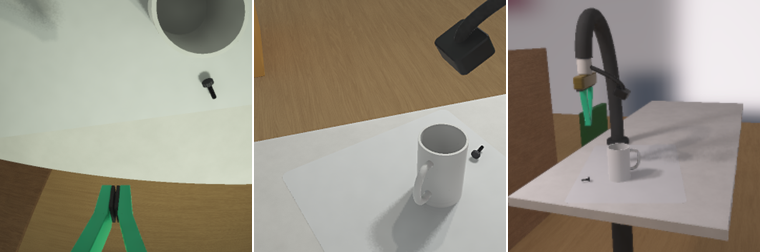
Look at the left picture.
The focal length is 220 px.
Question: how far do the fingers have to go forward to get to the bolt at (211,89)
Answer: about 0.137 m

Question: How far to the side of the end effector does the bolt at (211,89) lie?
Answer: right: 0.098 m

